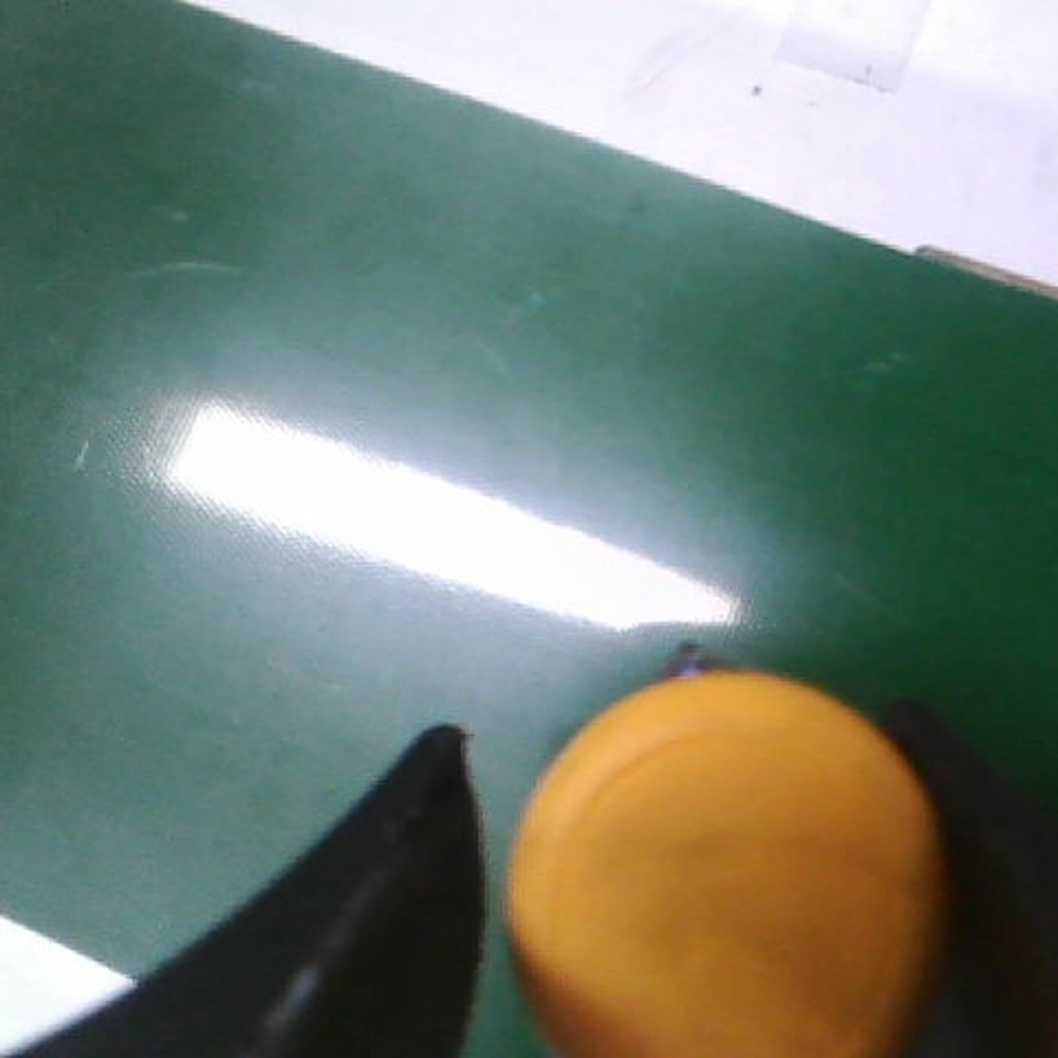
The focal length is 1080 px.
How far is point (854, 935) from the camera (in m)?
0.091
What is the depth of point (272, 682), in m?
0.171
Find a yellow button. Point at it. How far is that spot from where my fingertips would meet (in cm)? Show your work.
Where the fingertips would meet: pixel (690, 801), depth ~ 11.7 cm
Yellow button: pixel (726, 871), depth ~ 9.4 cm
Ahead = object depth - fingertip depth = 9.4 - 11.7 = -2.3 cm
Right of the fingertips ~ 0.2 cm
Down from the fingertips ~ 0.0 cm
Total distance = sqrt(ahead**2 + right**2 + down**2) = sqrt((-2.3)**2 + 0.2**2 + 0.0**2) = 2.3 cm
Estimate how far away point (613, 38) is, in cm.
26.3
